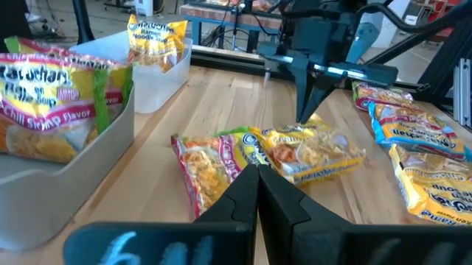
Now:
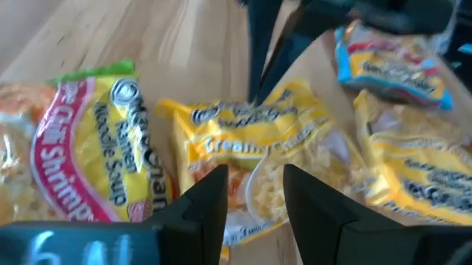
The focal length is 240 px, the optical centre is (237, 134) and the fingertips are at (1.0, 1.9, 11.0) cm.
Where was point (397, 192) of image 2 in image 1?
[428, 201]
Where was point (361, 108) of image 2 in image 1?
[394, 154]
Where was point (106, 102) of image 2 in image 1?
[241, 144]
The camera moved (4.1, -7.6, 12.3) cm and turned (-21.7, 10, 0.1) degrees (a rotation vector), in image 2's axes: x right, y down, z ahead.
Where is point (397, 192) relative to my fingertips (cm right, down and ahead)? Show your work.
In image 1: (428, 201)
Lens distortion: small
With the camera's turn undone = (428, 201) rotated by (21.7, -10, -0.1) degrees = (363, 106)
Shift in y = 106 - 192 = -86 px
Pixels from centre = 106 - 134 = -28 px
Depth = (focal length × move down - pixels from centre × move ahead) / shift = (240 × (-7.6) - (-28) × 12.3) / (-86) = (-1824 - (-344.4)) / (-86) = -1479.6 / (-86) = 17.2 cm
Right of the camera ≈ 11.7 cm
Down from the camera ≈ 4.2 cm
From the fingertips = (right, down, depth) - fingertips = (11.7, 4.2, 17.2) - (1.0, 1.9, 11.0) = (10.7, 2.3, 6.2) cm
Would the fingertips close on that exact spot? no
